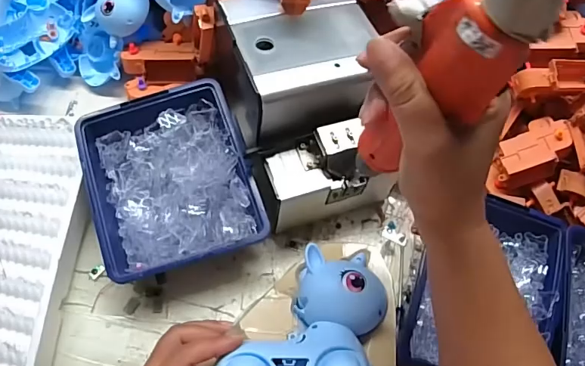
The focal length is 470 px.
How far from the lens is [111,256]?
365 mm

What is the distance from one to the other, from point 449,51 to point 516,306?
0.157m

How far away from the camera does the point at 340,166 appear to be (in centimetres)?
39.3

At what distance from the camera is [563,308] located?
1.170 ft

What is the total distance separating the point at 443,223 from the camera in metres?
0.239

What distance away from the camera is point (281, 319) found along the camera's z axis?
35.8 centimetres

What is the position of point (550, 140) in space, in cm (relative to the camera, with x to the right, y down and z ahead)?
(27.6, -5.0, 43.9)

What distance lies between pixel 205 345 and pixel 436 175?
20.1 cm

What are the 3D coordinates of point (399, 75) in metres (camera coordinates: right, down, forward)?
(0.050, -0.050, 0.208)

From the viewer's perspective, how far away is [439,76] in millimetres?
205

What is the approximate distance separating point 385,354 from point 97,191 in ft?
0.929

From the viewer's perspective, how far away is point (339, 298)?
344mm

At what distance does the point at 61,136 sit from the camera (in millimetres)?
454

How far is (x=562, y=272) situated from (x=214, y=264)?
0.331 metres

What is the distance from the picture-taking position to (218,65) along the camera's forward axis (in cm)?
46.3

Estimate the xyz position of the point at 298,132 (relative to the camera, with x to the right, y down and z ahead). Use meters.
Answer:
(0.005, -0.043, 0.399)
